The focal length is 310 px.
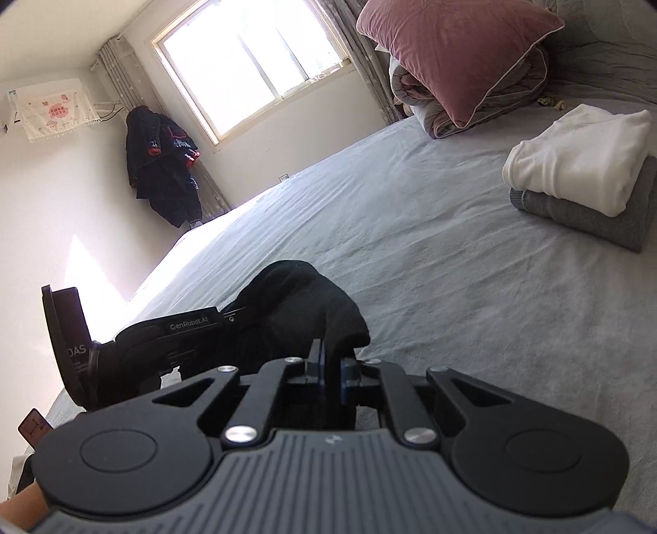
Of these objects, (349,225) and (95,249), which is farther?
(95,249)

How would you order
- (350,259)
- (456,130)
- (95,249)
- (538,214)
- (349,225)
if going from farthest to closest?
(95,249)
(456,130)
(349,225)
(350,259)
(538,214)

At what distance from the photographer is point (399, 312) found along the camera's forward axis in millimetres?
323

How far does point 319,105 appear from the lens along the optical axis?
2.166 meters

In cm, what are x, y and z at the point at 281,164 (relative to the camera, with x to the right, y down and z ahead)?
(-42.3, -92.4, 245.2)

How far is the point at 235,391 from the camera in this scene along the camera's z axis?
79mm

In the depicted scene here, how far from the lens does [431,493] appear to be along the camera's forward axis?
4.0cm

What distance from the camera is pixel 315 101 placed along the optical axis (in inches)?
84.80

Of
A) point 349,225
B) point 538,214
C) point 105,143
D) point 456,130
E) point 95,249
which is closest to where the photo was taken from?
point 538,214

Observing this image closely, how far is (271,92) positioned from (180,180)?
1.050 meters

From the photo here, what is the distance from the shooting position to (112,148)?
77.80 inches

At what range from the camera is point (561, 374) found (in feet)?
0.540

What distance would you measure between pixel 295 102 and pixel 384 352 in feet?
7.904

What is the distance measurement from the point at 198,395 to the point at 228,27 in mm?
2935

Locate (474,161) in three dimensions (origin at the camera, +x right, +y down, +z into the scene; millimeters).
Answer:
(278, -221, 523)

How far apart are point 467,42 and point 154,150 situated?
7.606 ft

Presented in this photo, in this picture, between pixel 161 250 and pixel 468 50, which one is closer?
pixel 468 50

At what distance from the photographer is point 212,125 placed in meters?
2.369

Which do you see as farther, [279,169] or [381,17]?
[279,169]

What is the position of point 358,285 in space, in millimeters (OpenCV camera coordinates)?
(35, 15, 406)

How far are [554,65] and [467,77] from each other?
408 mm

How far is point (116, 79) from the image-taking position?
1.849 meters

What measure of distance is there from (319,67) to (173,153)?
1.392m
